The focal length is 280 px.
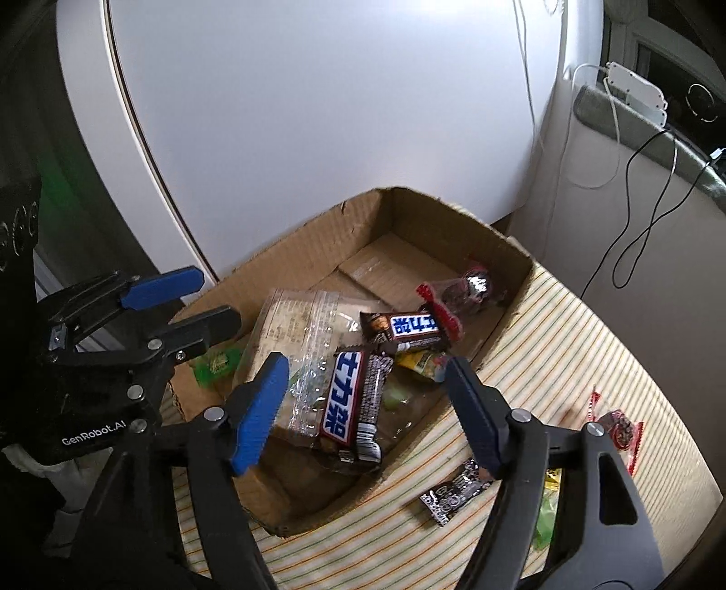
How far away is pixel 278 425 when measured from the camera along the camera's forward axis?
5.89 inches

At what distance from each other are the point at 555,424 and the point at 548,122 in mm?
532

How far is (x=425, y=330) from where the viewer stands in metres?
0.19

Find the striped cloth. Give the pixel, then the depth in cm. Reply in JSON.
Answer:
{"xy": [558, 327], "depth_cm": 21.7}

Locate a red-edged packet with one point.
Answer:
[620,429]

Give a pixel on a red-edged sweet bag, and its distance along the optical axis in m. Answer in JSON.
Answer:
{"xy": [458, 291], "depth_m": 0.207}

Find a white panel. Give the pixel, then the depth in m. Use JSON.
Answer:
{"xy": [318, 91], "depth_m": 0.188}

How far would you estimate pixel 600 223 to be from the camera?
396mm

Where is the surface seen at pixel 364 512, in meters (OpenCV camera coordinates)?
(0.000, 0.150, 0.141)

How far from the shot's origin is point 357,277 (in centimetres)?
26.4

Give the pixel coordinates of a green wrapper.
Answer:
[547, 518]

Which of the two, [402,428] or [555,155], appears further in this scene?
[555,155]

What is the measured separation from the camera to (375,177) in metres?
0.29

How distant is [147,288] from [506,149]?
501 mm

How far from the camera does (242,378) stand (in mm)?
172

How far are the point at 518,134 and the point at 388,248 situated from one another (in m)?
0.34

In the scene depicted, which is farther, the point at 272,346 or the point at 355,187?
the point at 355,187

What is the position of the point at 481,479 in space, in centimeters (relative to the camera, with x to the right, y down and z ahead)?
(8.2, 13.4, 14.7)

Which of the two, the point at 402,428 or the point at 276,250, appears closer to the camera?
the point at 402,428

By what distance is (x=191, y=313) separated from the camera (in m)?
0.18

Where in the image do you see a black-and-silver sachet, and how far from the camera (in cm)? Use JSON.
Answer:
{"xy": [454, 495], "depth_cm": 13.9}

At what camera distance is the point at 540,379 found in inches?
7.48

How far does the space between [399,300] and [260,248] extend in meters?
0.14
